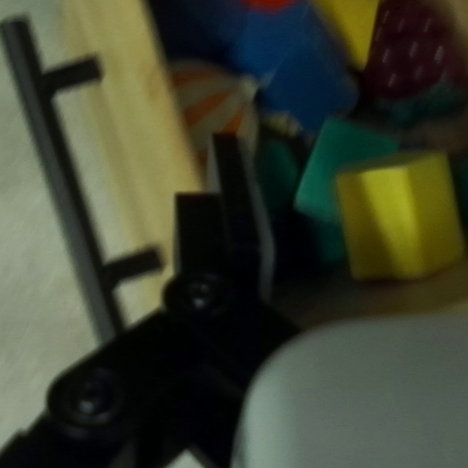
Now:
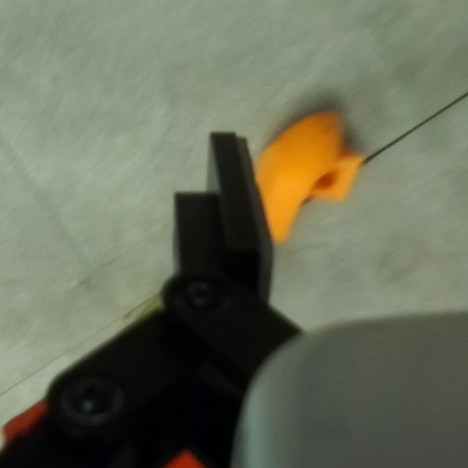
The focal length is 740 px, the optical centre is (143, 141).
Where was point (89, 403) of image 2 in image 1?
on the gripper
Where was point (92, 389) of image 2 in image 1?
on the gripper
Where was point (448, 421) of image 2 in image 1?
on the gripper
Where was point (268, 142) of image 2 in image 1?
out of view
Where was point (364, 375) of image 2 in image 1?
on the gripper
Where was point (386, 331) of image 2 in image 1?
on the gripper
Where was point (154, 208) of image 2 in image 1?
out of view
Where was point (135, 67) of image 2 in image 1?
out of view
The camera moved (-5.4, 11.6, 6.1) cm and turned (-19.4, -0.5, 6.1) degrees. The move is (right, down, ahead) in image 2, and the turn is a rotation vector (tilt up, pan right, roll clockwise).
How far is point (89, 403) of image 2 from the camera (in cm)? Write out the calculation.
In image 1: it moves with the camera, so can't triangulate
Estimated depth ~ 9.4 cm
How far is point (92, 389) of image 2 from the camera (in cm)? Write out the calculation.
In image 1: it moves with the camera, so can't triangulate
Estimated depth ~ 9.6 cm
